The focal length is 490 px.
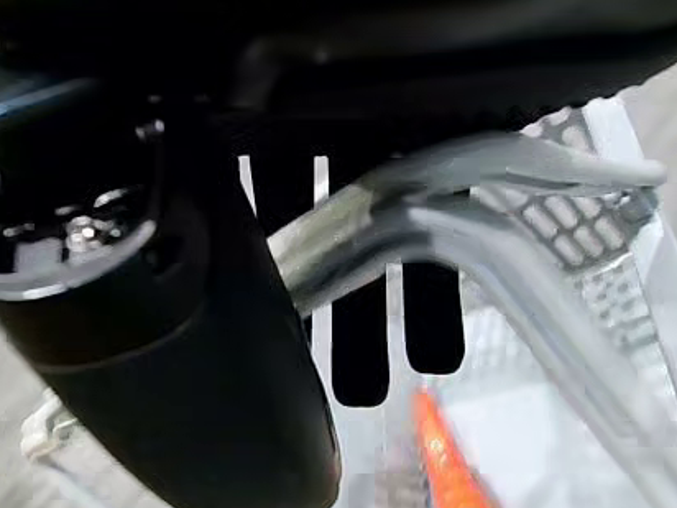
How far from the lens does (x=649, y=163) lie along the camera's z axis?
0.229m

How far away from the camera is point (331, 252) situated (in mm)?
103

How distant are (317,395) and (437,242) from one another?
43mm

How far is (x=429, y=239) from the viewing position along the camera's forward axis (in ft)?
0.341

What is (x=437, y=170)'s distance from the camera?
9.7 cm

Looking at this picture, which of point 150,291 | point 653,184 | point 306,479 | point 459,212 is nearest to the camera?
point 150,291

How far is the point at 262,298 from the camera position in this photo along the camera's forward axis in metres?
0.066

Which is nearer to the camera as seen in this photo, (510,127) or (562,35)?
(562,35)

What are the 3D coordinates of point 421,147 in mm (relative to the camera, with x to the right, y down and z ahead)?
(14, -19, 91)

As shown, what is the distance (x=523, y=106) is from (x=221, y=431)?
0.063 m

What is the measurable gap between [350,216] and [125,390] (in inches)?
2.23

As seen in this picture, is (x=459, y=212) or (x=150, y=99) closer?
(x=150, y=99)

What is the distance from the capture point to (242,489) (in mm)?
74

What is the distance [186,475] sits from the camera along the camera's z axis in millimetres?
69

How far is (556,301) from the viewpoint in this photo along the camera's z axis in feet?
0.389

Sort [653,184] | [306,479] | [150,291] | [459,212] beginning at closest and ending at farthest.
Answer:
1. [150,291]
2. [306,479]
3. [459,212]
4. [653,184]

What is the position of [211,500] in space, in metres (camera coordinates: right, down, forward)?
(-0.020, 0.039, 0.074)

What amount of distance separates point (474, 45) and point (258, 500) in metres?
0.072

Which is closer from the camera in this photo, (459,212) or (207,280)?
(207,280)

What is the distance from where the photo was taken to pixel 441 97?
71mm

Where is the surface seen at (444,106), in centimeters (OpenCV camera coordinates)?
(1.5, -2.1, 7.3)

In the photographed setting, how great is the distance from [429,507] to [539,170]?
1.123 feet

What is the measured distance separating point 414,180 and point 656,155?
965 mm
